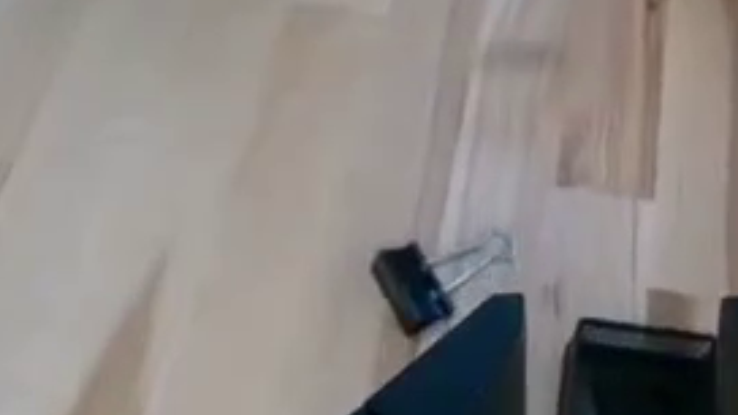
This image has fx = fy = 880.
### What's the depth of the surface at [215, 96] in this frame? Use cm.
Relative to the camera, the surface at [215, 96] sits at a depth of 39.9cm.

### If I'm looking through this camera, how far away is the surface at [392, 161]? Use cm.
Relative to the camera, the surface at [392, 161] sits at a depth of 37.9cm.

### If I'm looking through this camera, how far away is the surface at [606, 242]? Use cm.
From the viewpoint of this photo, the surface at [606, 242] is 35.5cm away.

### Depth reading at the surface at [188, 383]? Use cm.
The camera sees the surface at [188, 383] at a depth of 34.6cm.

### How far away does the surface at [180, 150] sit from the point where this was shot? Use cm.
Looking through the camera, the surface at [180, 150] is about 38.9cm away.

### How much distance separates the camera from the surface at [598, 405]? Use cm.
The distance between the lens and the surface at [598, 405] is 32.6cm.

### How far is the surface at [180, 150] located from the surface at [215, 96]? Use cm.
The distance separating the surface at [180, 150] and the surface at [215, 96] is roughly 2.9cm.

